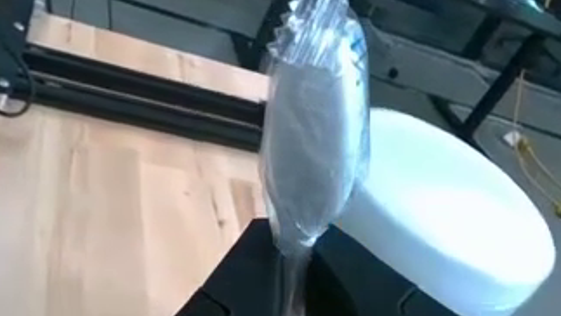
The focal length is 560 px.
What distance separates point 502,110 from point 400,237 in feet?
13.02

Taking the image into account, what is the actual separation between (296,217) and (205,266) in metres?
0.36

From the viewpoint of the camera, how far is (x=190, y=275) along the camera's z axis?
428mm

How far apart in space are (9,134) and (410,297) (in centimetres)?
45.5

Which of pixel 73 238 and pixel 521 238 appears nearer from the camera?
pixel 521 238

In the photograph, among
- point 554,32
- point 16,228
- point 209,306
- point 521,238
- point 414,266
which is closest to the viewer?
point 209,306

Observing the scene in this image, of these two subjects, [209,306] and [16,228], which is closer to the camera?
[209,306]

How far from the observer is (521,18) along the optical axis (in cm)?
258.9

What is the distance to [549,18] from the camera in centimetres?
276.5

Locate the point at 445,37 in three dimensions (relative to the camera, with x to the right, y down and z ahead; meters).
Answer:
(1.178, -0.868, 4.098)

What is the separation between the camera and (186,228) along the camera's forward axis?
0.47 metres

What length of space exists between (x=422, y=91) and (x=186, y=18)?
5.167ft

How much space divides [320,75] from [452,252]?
13.7cm

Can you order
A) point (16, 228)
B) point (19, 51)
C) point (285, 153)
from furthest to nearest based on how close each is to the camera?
point (19, 51) → point (16, 228) → point (285, 153)

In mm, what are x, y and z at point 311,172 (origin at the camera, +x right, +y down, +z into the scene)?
(5, 2, 91)

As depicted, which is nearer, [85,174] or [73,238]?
[73,238]

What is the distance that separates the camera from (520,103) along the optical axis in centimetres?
426.2

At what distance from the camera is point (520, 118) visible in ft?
12.98

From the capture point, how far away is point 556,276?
245.7 cm

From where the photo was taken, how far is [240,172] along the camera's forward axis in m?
0.56

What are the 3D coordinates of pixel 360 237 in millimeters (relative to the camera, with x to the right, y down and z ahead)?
(29, 29, 211)

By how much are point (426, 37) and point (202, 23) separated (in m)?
1.80

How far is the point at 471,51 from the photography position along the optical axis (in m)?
4.26
